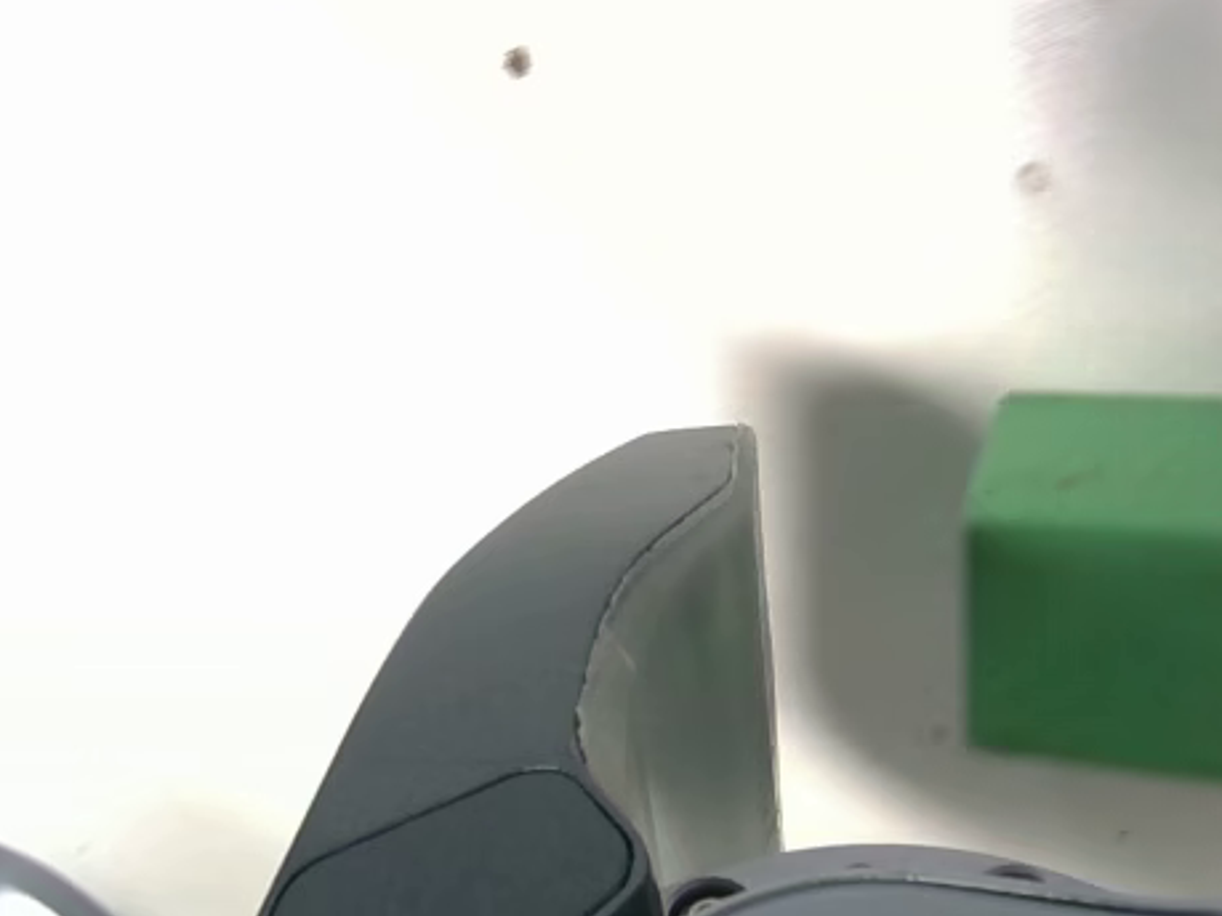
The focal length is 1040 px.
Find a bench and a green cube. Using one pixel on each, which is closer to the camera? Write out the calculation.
Bench: at (302, 211), depth ≈ 18.6 cm
Green cube: at (1138, 581), depth ≈ 12.7 cm
Compare the depths: 12.7 < 18.6
Closer to the camera: green cube
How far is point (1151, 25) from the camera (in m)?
0.131
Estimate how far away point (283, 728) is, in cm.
26.6
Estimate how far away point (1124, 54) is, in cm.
13.3
